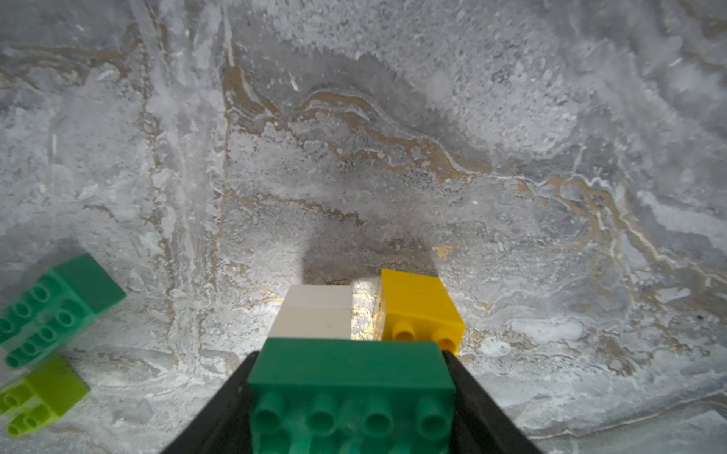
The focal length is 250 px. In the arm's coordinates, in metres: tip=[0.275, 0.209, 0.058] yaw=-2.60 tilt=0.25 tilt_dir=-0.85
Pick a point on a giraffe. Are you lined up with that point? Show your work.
Giraffe: at (337, 353)
Spot straight below the gripper: (354, 367)
Gap right in the image ≈ -0.004 m
Gap up in the image ≈ 0.016 m
Image right, in the arm's axes = (cos(yaw), sin(yaw)) = (cos(-2.60), sin(-2.60)) = (-0.857, -0.516)
Image up, in the arm's axes = (-sin(yaw), cos(yaw)) = (0.516, -0.857)
Move = gap right * image right + gap up * image up = -0.004 * (-0.857, -0.516) + 0.016 * (0.516, -0.857) = (0.012, -0.012) m
New position = tip + move = (0.275, 0.209) + (0.012, -0.012) = (0.287, 0.197) m
Distance to move = sqrt(0.012^2 + (-0.012)^2) = 0.017 m
Lined up (within 0.02 m)? 0.017 < 0.02, so yes
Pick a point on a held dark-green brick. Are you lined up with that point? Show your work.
Held dark-green brick: at (350, 378)
Spot straight below the gripper: (354, 367)
Gap right in the image ≈ 0.000 m
Gap up in the image ≈ 0.015 m (measured parallel to the ground, though from here the point appears below the landing spot)
Image right, in the arm's axes = (cos(yaw), sin(yaw)) = (cos(-2.60), sin(-2.60)) = (-0.857, -0.516)
Image up, in the arm's axes = (-sin(yaw), cos(yaw)) = (0.516, -0.857)
Move = gap right * image right + gap up * image up = 0.000 * (-0.857, -0.516) + 0.015 * (0.516, -0.857) = (0.008, -0.013) m
New position = tip + move = (0.275, 0.209) + (0.008, -0.013) = (0.283, 0.196) m
Distance to move = sqrt(0.008^2 + (-0.013)^2) = 0.015 m
Lined up (within 0.02 m)? 0.015 < 0.02, so yes
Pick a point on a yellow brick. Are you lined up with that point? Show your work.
Yellow brick: at (417, 307)
Spot straight below the gripper: (354, 367)
Gap right in the image ≈ 0.025 m
Gap up in the image ≈ 0.016 m
Image right, in the arm's axes = (cos(yaw), sin(yaw)) = (cos(-2.60), sin(-2.60)) = (-0.857, -0.516)
Image up, in the arm's axes = (-sin(yaw), cos(yaw)) = (0.516, -0.857)
Move = gap right * image right + gap up * image up = 0.025 * (-0.857, -0.516) + 0.016 * (0.516, -0.857) = (-0.013, -0.027) m
New position = tip + move = (0.275, 0.209) + (-0.013, -0.027) = (0.262, 0.182) m
Distance to move = sqrt((-0.013)^2 + (-0.027)^2) = 0.030 m
Lined up (within 0.02 m)? 0.030 >= 0.02, so no
